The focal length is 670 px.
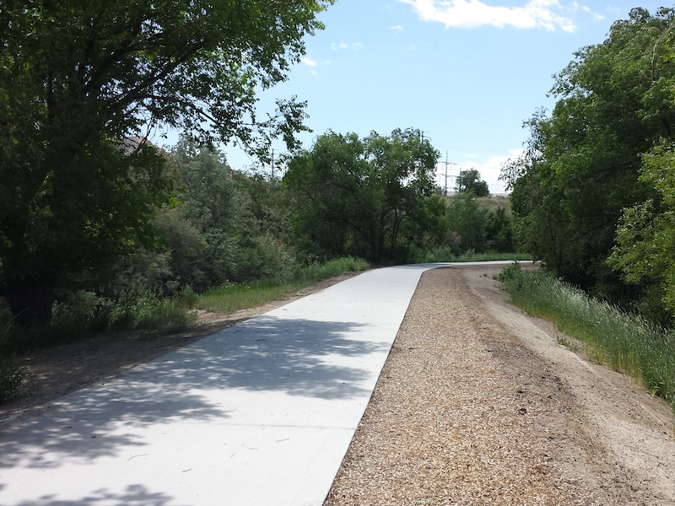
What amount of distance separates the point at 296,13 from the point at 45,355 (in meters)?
8.80

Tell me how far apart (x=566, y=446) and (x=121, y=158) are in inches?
383

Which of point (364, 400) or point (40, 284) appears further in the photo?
point (40, 284)

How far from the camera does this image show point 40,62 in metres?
10.5

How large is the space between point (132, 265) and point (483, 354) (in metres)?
13.1

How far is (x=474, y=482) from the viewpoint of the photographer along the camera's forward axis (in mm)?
4708

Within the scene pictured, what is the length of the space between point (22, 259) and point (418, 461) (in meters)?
8.90

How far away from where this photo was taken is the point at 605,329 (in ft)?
43.6

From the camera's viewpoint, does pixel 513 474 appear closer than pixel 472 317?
Yes

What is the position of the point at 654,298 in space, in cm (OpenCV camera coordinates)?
(894, 127, 1865)

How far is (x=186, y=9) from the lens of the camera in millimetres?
12294

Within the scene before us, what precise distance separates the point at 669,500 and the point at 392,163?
130ft

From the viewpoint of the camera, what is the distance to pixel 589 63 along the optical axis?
2335cm

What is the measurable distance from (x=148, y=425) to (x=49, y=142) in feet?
22.7

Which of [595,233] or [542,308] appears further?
[595,233]

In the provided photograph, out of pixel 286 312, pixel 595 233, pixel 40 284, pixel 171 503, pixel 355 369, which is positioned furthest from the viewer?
pixel 595 233

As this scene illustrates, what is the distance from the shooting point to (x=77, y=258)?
40.0 feet

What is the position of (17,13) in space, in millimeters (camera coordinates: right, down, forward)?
(-4646, -3472, 9736)

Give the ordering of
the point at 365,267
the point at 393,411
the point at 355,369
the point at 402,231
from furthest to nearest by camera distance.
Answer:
the point at 402,231 → the point at 365,267 → the point at 355,369 → the point at 393,411

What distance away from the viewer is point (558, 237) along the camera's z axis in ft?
91.9

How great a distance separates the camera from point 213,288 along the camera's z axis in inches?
928

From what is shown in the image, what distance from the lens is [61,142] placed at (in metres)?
11.1

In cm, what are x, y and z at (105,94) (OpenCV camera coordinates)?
(-451, -308, 1298)
